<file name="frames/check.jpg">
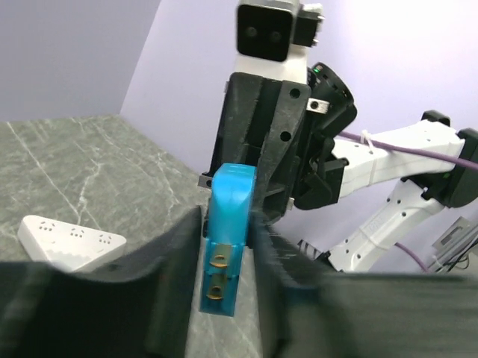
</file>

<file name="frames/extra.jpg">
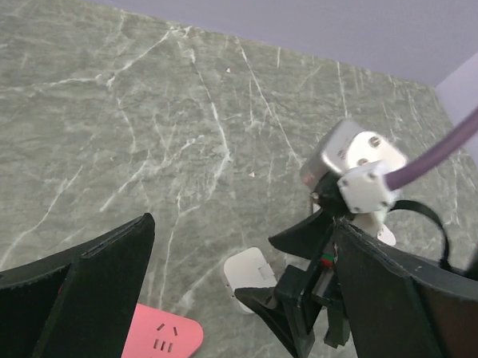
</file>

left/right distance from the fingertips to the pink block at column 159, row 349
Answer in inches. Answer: The left/right displacement of the pink block at column 159, row 349 relative to the tool tip is 2.9 inches left.
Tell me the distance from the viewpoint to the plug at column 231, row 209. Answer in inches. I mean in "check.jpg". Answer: Looking through the camera, the plug at column 231, row 209 is about 4.4 inches away.
